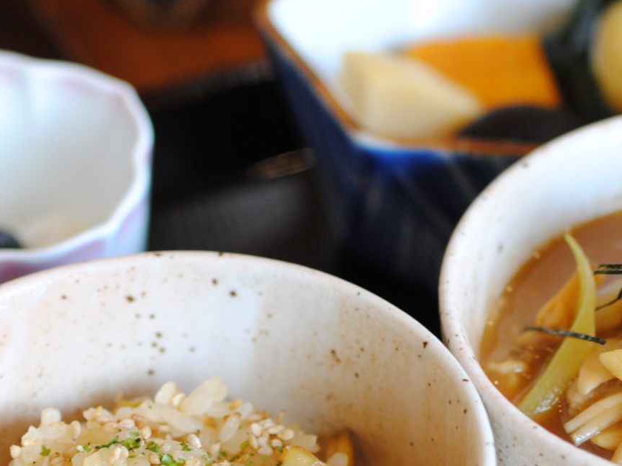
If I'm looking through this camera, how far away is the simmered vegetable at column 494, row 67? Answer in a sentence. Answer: The simmered vegetable at column 494, row 67 sits about 45.5 centimeters away.
